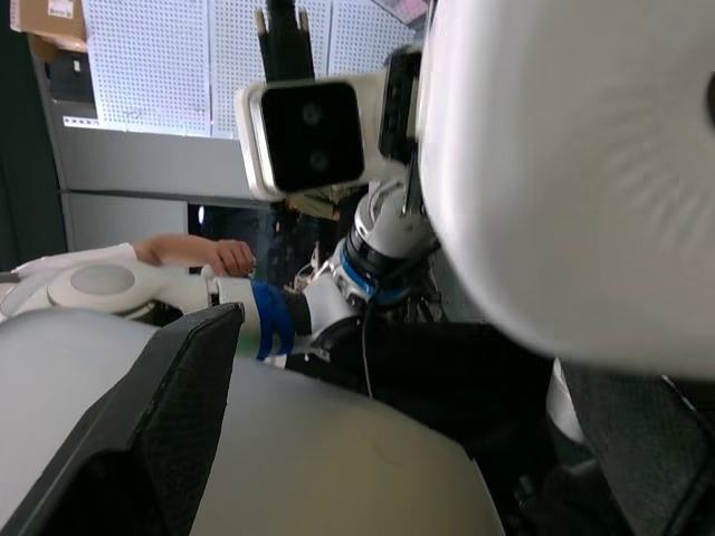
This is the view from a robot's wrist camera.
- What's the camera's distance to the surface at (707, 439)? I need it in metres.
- Approximately 0.061 metres
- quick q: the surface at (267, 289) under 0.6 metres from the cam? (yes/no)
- Yes
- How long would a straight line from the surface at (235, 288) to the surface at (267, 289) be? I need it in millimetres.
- Approximately 30 millimetres
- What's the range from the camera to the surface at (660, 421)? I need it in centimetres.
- Approximately 6.8 centimetres
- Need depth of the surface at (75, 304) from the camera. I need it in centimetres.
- Approximately 28.4 centimetres
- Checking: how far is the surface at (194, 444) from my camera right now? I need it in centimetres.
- Approximately 7.5 centimetres
